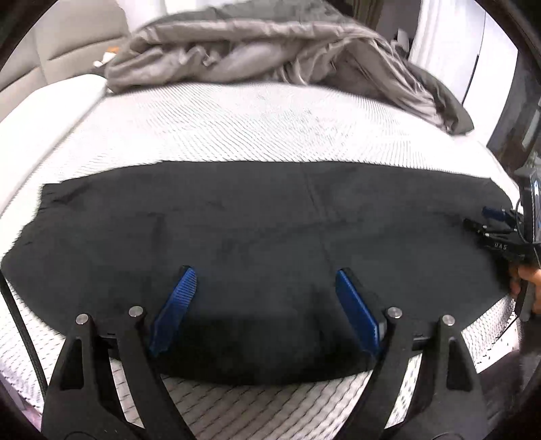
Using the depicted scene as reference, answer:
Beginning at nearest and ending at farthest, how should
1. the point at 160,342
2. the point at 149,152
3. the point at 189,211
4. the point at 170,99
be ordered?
the point at 160,342 < the point at 189,211 < the point at 149,152 < the point at 170,99

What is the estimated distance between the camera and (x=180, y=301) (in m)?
0.09

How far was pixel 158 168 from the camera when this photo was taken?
22.3 centimetres

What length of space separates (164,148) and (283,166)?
0.589 feet

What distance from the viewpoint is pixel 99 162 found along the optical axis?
0.817 feet

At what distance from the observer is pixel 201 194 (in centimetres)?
20.0

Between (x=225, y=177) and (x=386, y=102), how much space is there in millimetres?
660

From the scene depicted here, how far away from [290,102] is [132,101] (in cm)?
39.0

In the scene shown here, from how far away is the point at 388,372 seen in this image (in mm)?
46

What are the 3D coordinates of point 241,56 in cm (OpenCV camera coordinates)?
(-5.7, -40.3, 39.1)

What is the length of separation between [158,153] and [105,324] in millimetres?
267

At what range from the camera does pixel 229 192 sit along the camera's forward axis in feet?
0.67

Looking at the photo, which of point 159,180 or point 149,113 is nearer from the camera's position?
point 159,180

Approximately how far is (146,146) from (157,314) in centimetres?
29.6

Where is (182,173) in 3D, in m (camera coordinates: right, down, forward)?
(-0.093, -0.054, 0.219)

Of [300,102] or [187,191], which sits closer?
[187,191]

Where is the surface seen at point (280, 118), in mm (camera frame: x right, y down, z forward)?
(29, -186, 347)

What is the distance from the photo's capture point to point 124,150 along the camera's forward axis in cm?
26.8

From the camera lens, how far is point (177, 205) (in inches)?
7.40

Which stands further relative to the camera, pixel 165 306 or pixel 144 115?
pixel 144 115

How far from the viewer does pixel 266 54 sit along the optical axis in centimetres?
40.5

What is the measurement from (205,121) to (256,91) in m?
0.19

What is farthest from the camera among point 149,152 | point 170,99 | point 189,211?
point 170,99
